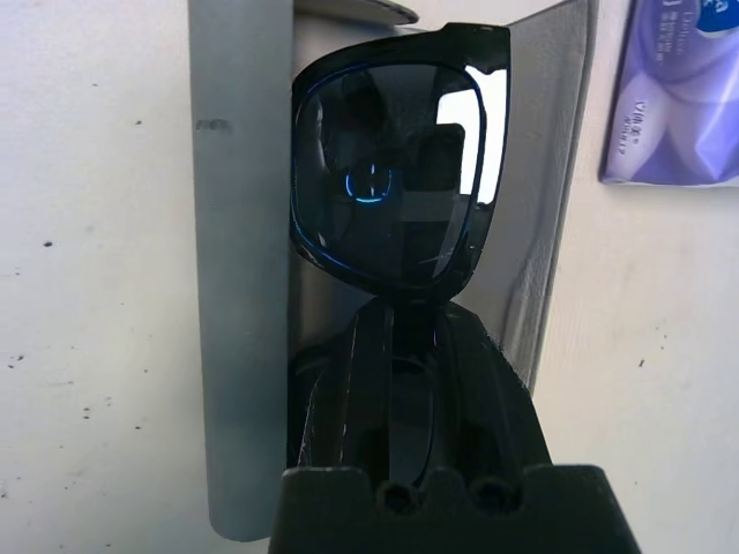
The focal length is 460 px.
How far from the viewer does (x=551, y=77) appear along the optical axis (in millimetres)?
105

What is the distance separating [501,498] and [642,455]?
246 millimetres

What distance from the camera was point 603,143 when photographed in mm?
174

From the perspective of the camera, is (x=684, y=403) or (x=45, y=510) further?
(x=684, y=403)

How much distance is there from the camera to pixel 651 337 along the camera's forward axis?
0.225m

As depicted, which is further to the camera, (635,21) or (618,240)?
(618,240)

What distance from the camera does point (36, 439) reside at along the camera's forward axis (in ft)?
0.402

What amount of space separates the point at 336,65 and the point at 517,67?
4.8cm

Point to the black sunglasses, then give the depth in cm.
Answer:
(394, 174), 10.4 cm

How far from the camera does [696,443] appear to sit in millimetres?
275

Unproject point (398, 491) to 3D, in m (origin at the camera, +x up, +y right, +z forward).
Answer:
(-0.030, 0.005, 0.062)

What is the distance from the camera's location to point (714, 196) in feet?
0.701

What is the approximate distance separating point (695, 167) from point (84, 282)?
183 mm

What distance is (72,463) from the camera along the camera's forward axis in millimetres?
128

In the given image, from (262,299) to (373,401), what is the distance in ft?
0.139

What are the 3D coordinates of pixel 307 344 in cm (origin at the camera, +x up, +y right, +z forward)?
(-2.3, -1.8, 14.6)

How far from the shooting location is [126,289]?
0.397 feet

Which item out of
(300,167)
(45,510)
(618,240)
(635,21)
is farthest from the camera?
(618,240)
